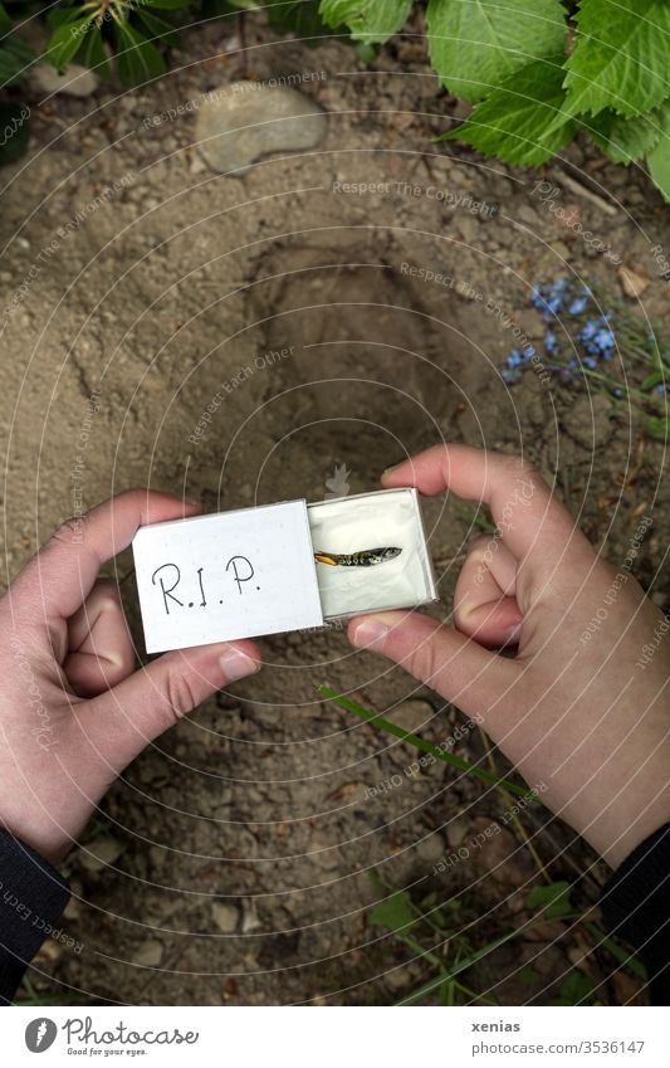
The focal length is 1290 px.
To grasp the white tissue lining near (372, 534), what opening width is needed? Tell me briefly.
Close to 3.4 centimeters.
Any idea how wide the open matchbox drawer near (278, 569) is? Tell me briefly.
About 3.8 centimeters.
How long is the open matchbox drawer near (278, 569), as best you can tell? Answer in a sentence.
My estimate is 8.7 centimeters.
Now find how far the white tissue lining near (372, 534) is from the green grass blade near (420, 744). Tell me briefly.
Roughly 8.6 centimeters in a straight line.
